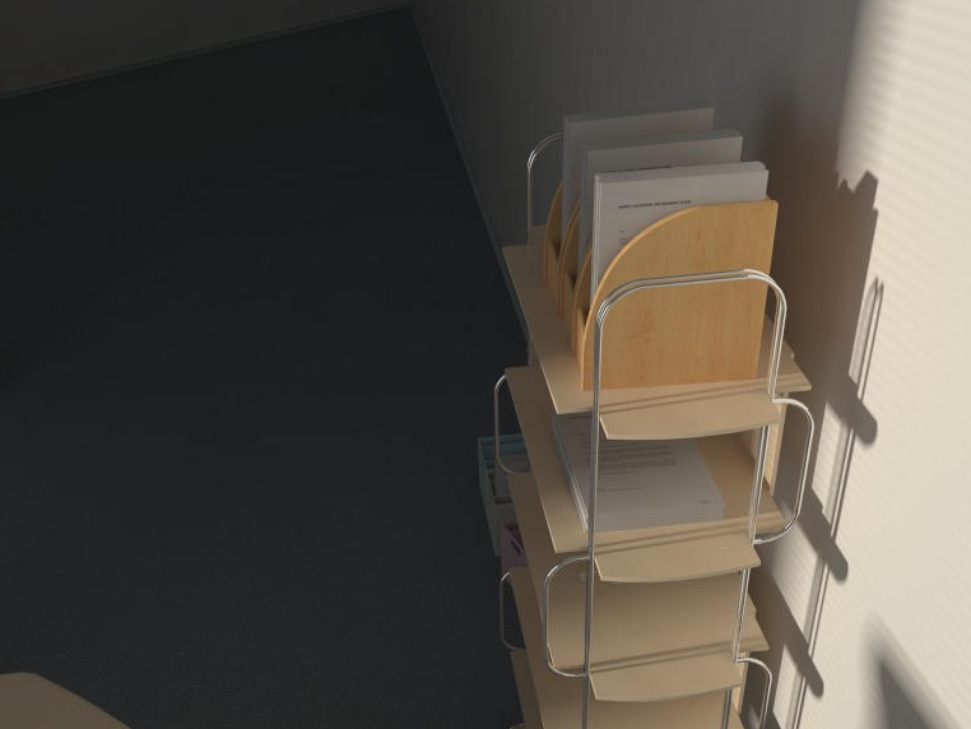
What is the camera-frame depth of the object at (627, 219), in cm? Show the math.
Opposite edges: (572, 329), (765, 168)
Real span parallel to the image plane: about 37.0 cm
Span in pixels = sqrt((765 - 572)^2 + (329 - 168)^2) = 251 px
Focal length: about 1130 px
Depth = focal length * real span / span in pixels = 1130 * 37.0 / 251 = 166.6 cm
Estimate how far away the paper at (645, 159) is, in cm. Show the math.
Opposite edges: (578, 238), (740, 134)
Real span parallel to the image plane: about 27.8 cm
Span in pixels = sqrt((740 - 578)^2 + (238 - 134)^2) = 193 px
Depth = focal length * real span / span in pixels = 1130 * 27.8 / 193 = 162.8 cm
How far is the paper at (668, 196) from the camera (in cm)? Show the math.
Opposite edges: (592, 274), (768, 170)
Real span parallel to the image plane: about 27.7 cm
Span in pixels = sqrt((768 - 592)^2 + (274 - 170)^2) = 204 px
Depth = focal length * real span / span in pixels = 1130 * 27.7 / 204 = 153.4 cm
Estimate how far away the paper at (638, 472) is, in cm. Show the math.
Opposite edges: (551, 412), (723, 518)
Real span parallel to the image plane: about 32.8 cm
Span in pixels = sqrt((723 - 551)^2 + (518 - 412)^2) = 202 px
Depth = focal length * real span / span in pixels = 1130 * 32.8 / 202 = 183.5 cm
